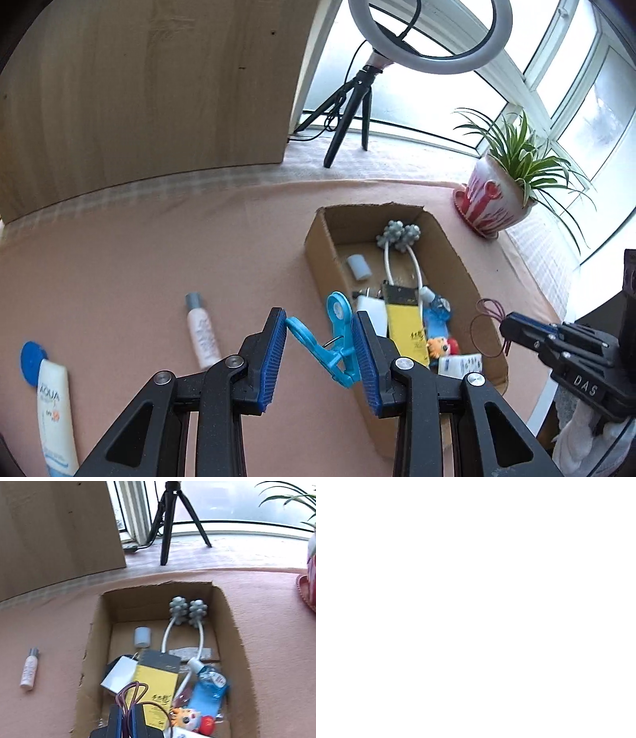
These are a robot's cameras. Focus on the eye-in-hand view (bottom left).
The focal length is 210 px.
(1) How distant is the cardboard box located at <227, 639> from the little clown toy located at <190, 720>?
Solution: They're about 110 millimetres apart.
(2) depth check: the blue bottle located at <209, 690> beyond the tripod located at <173, 500>? (yes/no)
Solution: no
(3) Using depth, how far is the spot at <175, 577> from the wooden board located at <17, 519>?
Solution: Roughly 356 millimetres.
(4) How much distance separates the camera from the cardboard box located at <227, 639>?
Solution: It's roughly 248 millimetres from the lens.
(5) Between the blue bottle located at <209, 690> and the small white cap located at <142, 637>, what's the distance?
Solution: It comes to 114 millimetres.
(6) What's the depth to the spot at <124, 616>?
Solution: About 320 millimetres.
(7) Measured from the camera, is the little clown toy located at <190, 720> farther than the wooden board located at <17, 519>? (yes/no)
Solution: no
